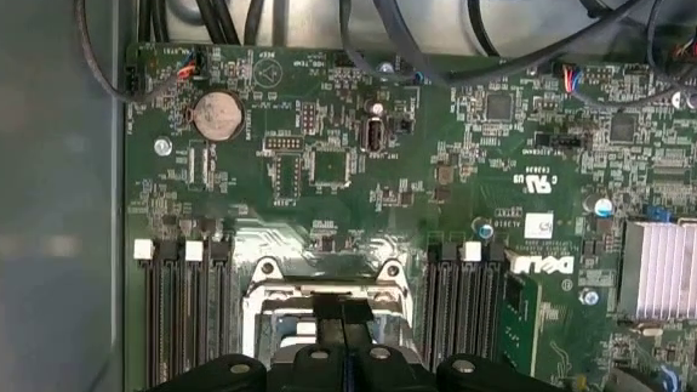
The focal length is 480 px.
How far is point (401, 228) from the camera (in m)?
0.217
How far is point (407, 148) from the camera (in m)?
0.215
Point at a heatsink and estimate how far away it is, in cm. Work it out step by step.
Location: (661, 266)
Opposite edges: (660, 222), (660, 321)
Size in the image = 321 - 222 = 99 px
Physical size: about 4.5 cm
Depth = focal length * physical size / size in the image = 480 * 4.5 / 99 = 21.8 cm
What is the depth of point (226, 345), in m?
0.215
